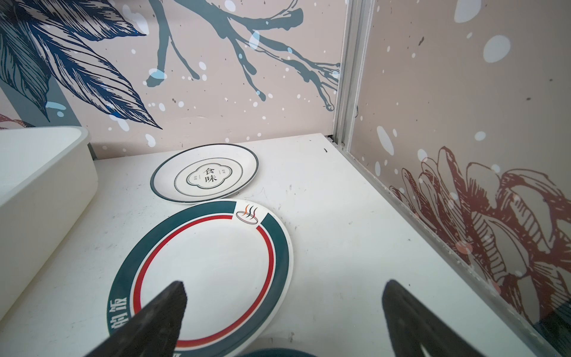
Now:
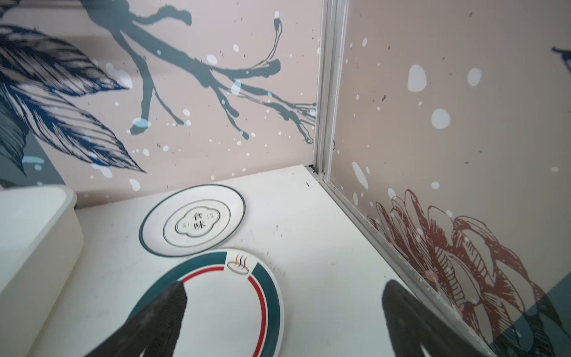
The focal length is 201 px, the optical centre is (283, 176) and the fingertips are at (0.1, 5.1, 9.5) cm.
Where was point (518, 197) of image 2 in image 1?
out of view
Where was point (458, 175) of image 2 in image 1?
[513, 119]
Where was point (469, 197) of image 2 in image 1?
[525, 146]
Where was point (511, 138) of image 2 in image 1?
out of view
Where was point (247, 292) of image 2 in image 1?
[255, 241]
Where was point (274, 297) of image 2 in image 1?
[284, 248]
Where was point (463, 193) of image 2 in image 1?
[517, 140]
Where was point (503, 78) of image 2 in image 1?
out of view
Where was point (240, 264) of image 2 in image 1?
[249, 214]
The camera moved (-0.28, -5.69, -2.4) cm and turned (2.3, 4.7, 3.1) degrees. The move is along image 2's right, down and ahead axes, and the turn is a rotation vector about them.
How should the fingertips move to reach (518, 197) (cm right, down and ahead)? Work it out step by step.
Same point in image 1: out of view, so can't triangulate
Depth ≈ 19.9 cm
Right of the camera ≈ 23.4 cm
Down from the camera ≈ 2.0 cm
From the fingertips = (right, down, depth) − fingertips = (23.4, 2.0, 19.9) − (0.1, 5.1, 9.5) = (23.3, -3.1, 10.4) cm
Would closing now pinch that exact spot? no
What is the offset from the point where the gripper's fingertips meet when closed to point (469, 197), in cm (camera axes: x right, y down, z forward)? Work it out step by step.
Same point in image 1: (525, 146)
Lens distortion: small
With the camera's turn undone = (525, 146) rotated by (-2.3, -4.7, -3.1) degrees = (485, 145)
Shift in y = 145 − 197 = -52 px
Pixels from centre = 145 − 176 = -31 px
Depth = (focal length × move down − pixels from centre × move ahead) ÷ shift = (201 × (-5.69) − (-31) × (-2.4)) ÷ (-52) = (-1143.69 − 74.4) ÷ (-52) = -1218.09 ÷ (-52) = 23.4 cm
Right of the camera ≈ 21.8 cm
Down from the camera ≈ 2.3 cm
From the fingertips = (right, down, depth) − fingertips = (21.8, 2.3, 23.4) − (0.1, 5.1, 9.5) = (21.7, -2.8, 13.9) cm
Would closing now pinch that exact spot? no
